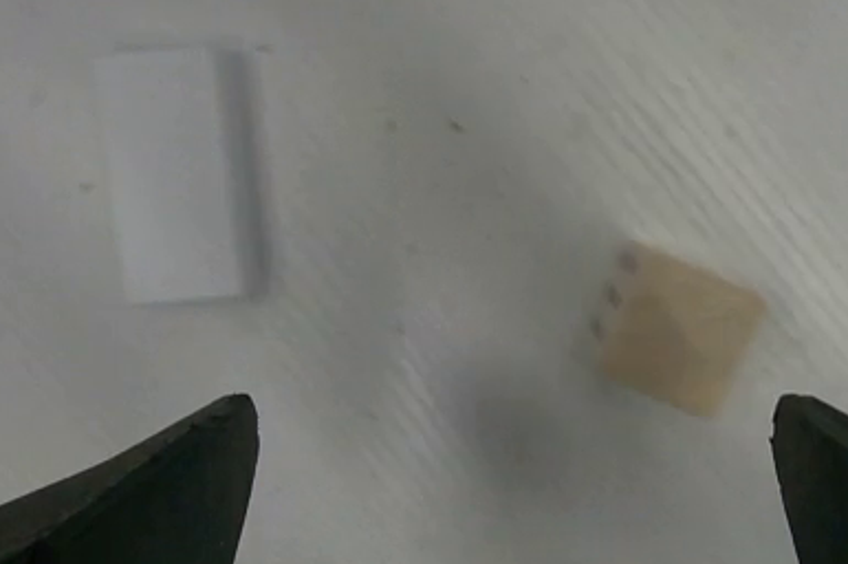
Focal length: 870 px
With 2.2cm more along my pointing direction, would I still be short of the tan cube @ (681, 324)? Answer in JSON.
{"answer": true}
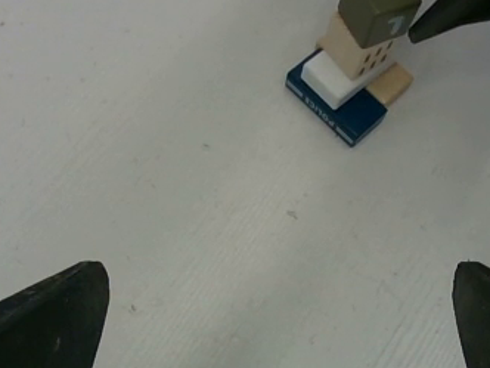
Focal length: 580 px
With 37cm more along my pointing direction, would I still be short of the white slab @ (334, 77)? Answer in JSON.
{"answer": false}
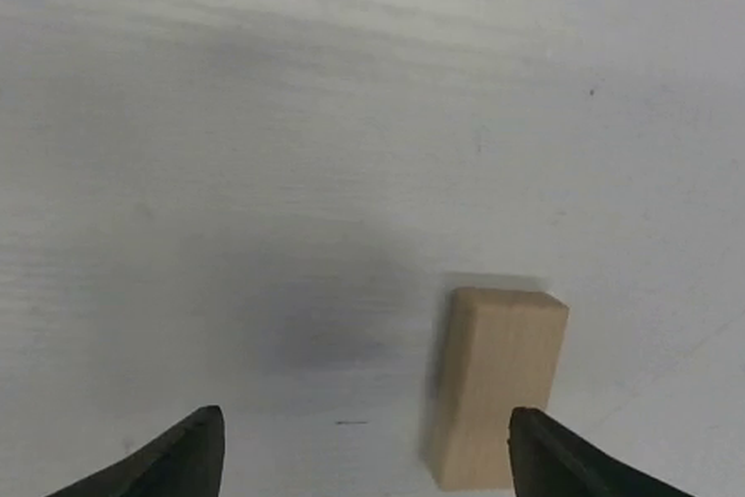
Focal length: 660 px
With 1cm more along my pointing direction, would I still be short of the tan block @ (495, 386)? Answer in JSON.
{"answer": true}
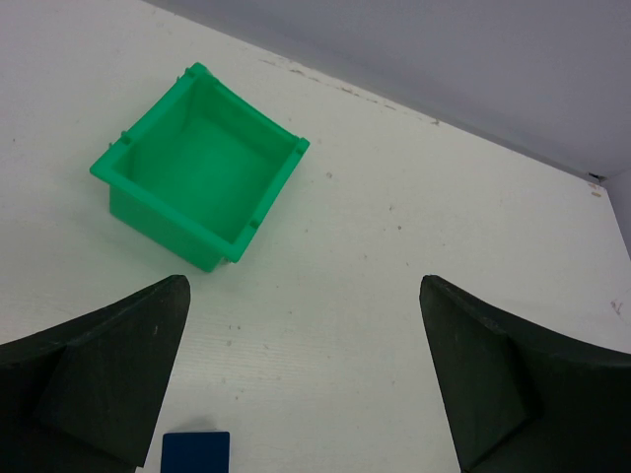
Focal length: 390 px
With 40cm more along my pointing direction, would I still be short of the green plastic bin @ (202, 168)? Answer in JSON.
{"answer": false}
